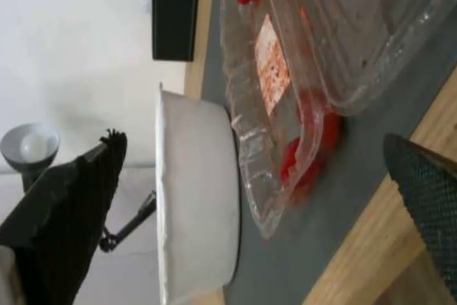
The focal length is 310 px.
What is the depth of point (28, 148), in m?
0.782
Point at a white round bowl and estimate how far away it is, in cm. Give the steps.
Position in the image: (197, 167)
Edge pixels: (157, 202), (238, 200)
Apparent size = √((238 − 157)² + (202 − 200)²) = 81 px
Actual size ≈ 9.3 cm
Distance from the camera = focal length × actual size ÷ apparent size = 310 × 9.3 ÷ 81 = 35.6 cm
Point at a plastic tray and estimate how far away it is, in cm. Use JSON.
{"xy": [353, 18], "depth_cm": 16.6}
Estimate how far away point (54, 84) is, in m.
0.871
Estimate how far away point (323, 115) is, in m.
0.168
